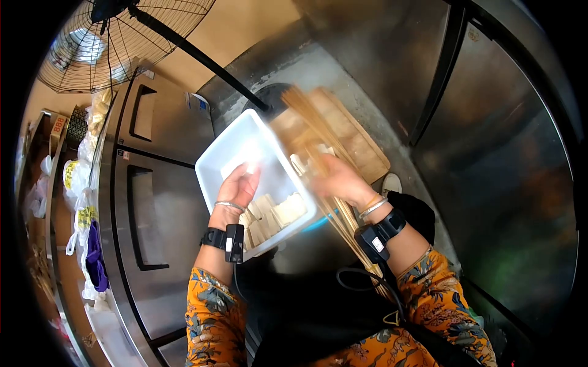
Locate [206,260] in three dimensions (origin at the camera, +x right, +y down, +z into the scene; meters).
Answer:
(-0.171, 0.131, 0.291)

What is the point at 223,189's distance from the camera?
0.360 metres

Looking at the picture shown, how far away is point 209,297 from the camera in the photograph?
257 mm

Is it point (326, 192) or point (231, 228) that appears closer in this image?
point (231, 228)

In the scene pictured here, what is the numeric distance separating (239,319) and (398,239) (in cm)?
31.7

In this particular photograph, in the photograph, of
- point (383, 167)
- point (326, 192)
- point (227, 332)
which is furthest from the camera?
point (383, 167)

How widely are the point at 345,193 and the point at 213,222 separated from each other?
0.822 ft

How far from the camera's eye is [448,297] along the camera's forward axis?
0.564ft

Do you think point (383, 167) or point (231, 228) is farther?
point (383, 167)

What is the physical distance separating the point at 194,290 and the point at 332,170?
0.329 m

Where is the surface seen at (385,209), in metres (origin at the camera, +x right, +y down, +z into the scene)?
(0.137, 0.035, 0.287)

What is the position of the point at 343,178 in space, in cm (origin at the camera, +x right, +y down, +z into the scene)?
(7.0, -1.5, 31.1)

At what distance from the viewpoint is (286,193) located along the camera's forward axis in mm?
531

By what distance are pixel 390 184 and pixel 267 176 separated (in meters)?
0.508

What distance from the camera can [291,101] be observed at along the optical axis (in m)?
0.550

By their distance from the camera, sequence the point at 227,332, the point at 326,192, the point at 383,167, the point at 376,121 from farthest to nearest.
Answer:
the point at 376,121 > the point at 383,167 > the point at 326,192 > the point at 227,332

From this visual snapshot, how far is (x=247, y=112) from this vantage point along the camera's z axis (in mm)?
496

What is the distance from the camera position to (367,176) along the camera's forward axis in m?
0.456

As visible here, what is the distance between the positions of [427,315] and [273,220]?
387mm

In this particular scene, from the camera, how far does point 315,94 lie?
53.0cm

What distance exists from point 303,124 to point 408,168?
537mm

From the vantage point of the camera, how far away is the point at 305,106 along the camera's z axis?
529 mm

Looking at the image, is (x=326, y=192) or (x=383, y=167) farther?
(x=383, y=167)
